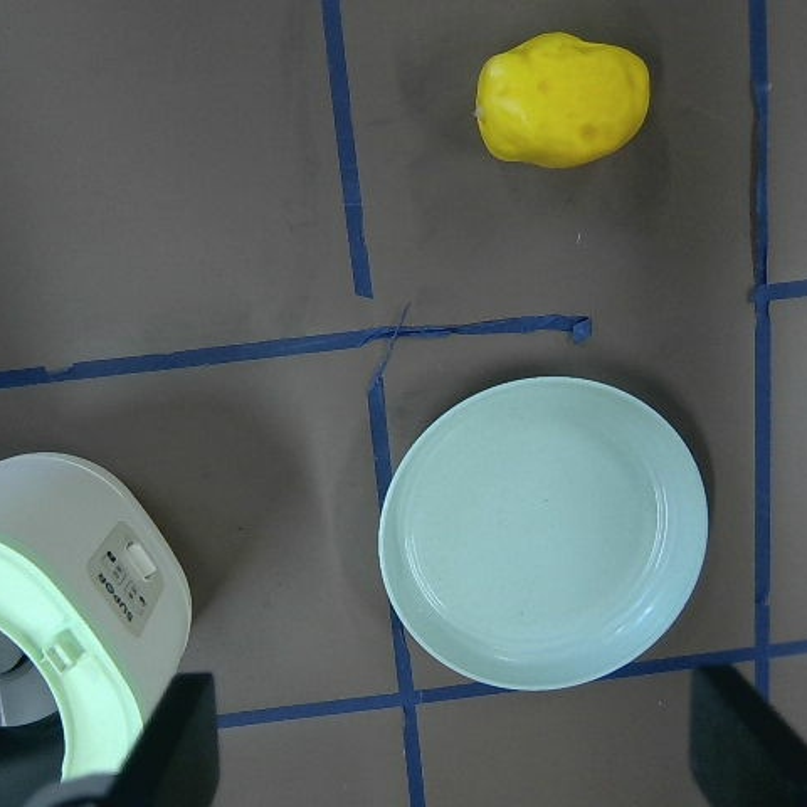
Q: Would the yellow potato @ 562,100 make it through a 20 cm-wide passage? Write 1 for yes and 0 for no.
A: 1
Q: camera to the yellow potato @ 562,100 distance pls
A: 38.7 cm
